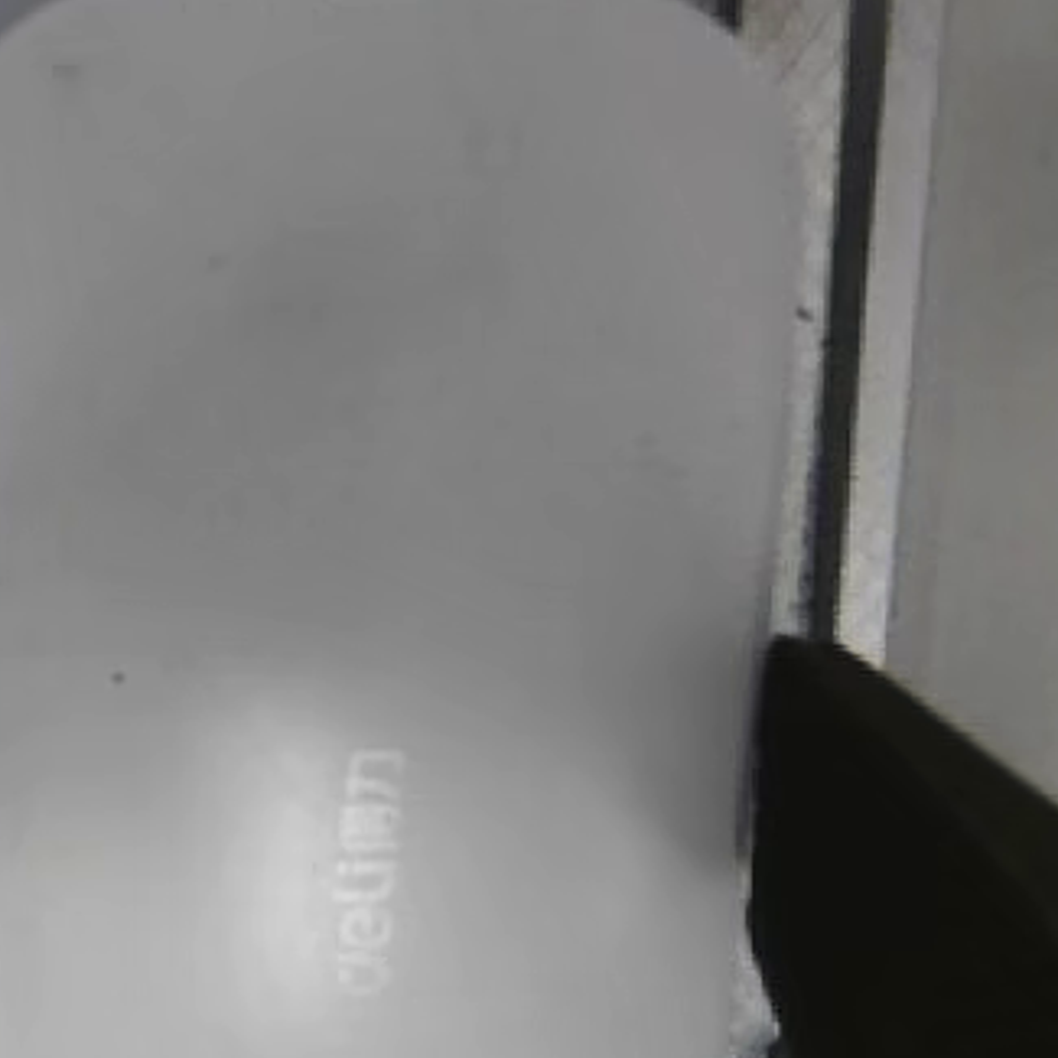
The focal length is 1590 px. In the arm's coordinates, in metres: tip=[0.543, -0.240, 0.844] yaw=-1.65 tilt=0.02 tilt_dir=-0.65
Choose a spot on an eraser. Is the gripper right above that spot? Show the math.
Eraser: at (349, 415)
Spot straight below the gripper: (302, 713)
Gap right in the picture ≈ 0.003 m
Gap up in the picture ≈ 0.023 m
Picture right, in the arm's axes = (cos(yaw), sin(yaw)) = (cos(-1.65), sin(-1.65)) = (-0.079, -0.997)
Picture up, in the arm's axes = (-sin(yaw), cos(yaw)) = (0.997, -0.079)
Move = gap right × picture right + gap up × picture up = 0.003 × (-0.079, -0.997) + 0.023 × (0.997, -0.079) = (0.023, -0.005) m
Goal = tip + move = (0.543, -0.240) + (0.023, -0.005) = (0.566, -0.245) m
Distance to move = √(0.023² + (-0.005)²) = 0.024 m
Lined up (within 0.02 m)? 0.024 ≥ 0.02, so no
